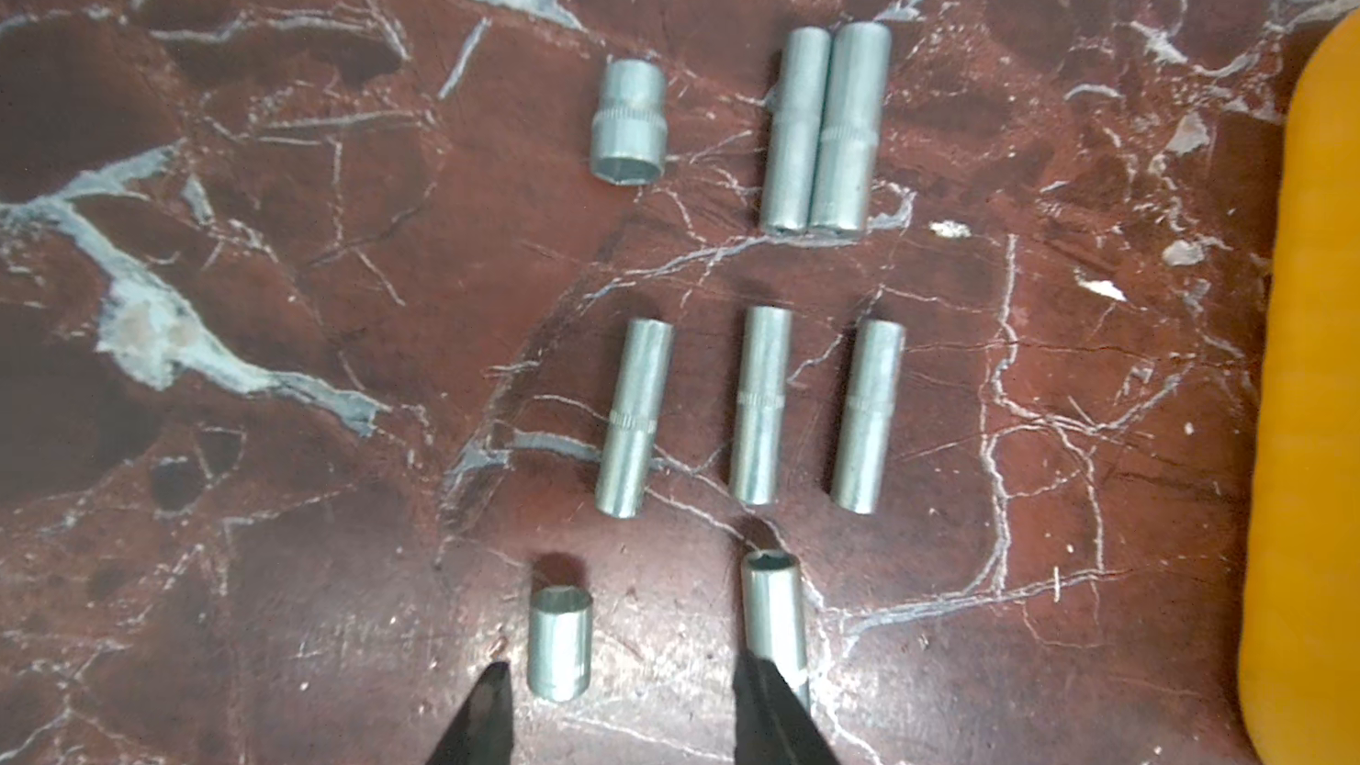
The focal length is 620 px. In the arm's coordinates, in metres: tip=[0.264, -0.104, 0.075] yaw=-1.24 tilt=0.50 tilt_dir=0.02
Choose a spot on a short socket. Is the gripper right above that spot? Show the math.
Short socket: pixel (559, 641)
Going straight down, the gripper lands at: (586, 547)
Offset right in the picture ~ -0.007 m
Offset up in the picture ~ -0.015 m
Picture right, in the arm's axes = (cos(yaw), sin(yaw)) = (cos(-1.24), sin(-1.24)) = (0.325, -0.946)
Picture up, in the arm's axes = (-sin(yaw), cos(yaw)) = (0.946, 0.325)
Move = offset right * picture right + offset up * picture up = -0.007 * (0.325, -0.946) + (-0.015) * (0.946, 0.325) = (-0.016, 0.002) m
Goal = tip + move = (0.264, -0.104) + (-0.016, 0.002) = (0.248, -0.102) m
Distance to move = sqrt((-0.016)**2 + 0.002**2) = 0.016 m
Lined up (within 0.02 m)? 0.016 < 0.02, so yes
